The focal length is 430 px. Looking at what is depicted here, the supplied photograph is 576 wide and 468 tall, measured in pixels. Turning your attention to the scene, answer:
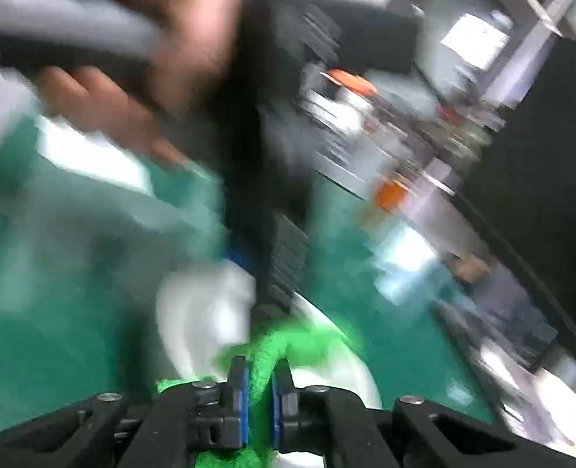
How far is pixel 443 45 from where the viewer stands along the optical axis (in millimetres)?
1357

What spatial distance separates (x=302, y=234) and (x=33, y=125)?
0.285 meters

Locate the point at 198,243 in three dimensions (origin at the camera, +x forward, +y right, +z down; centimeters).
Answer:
(33.1, -6.9, 0.7)

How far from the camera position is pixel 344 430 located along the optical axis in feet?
0.249

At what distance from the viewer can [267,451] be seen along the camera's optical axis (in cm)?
10.4

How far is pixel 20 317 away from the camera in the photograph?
184 millimetres

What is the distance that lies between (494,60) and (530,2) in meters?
0.292

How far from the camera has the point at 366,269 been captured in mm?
499

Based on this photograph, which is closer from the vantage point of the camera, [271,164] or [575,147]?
[271,164]

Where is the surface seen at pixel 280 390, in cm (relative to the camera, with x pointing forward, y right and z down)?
(10.7, -0.1, 4.0)

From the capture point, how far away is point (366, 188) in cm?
73.3

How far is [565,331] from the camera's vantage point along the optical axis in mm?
400

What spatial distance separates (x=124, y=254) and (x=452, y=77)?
4.915 feet

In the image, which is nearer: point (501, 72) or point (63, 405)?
point (63, 405)

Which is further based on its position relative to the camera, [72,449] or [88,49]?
[88,49]

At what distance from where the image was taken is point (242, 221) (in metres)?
0.171

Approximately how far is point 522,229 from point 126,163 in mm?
465
